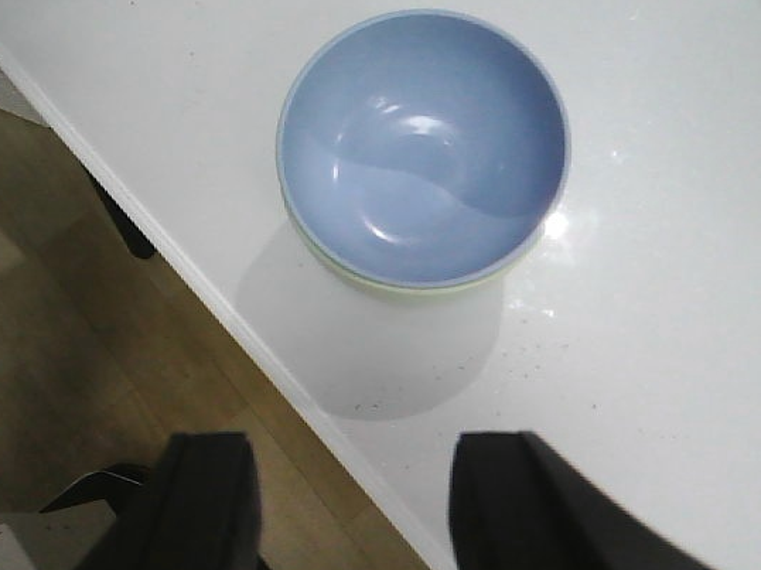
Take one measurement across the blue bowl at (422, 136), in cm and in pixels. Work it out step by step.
Physical size ≈ 13.3 cm
Opposite edges: (277, 149), (566, 149)
Size in the image = 566 − 277 = 289 px
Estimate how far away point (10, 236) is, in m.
1.325
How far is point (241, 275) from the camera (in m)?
0.382
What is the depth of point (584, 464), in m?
0.333
